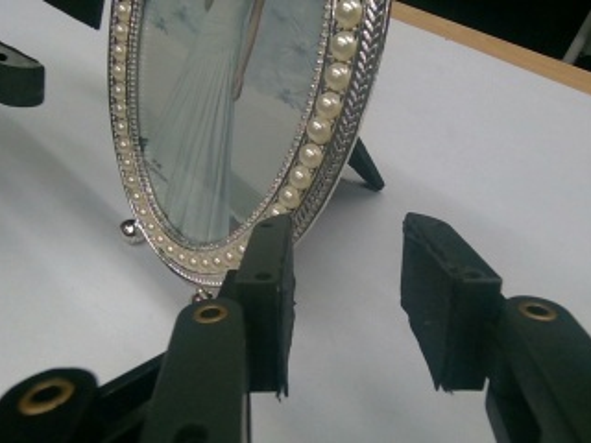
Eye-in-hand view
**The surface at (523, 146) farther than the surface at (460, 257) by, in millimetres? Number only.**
197

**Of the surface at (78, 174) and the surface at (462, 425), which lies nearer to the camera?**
surface at (462, 425)

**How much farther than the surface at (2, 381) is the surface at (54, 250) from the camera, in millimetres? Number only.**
40

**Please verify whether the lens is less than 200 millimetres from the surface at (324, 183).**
Yes

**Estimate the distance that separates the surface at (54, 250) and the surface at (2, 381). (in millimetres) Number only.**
62

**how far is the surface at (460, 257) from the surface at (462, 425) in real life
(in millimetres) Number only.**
107

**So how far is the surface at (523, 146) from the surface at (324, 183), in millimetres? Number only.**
219

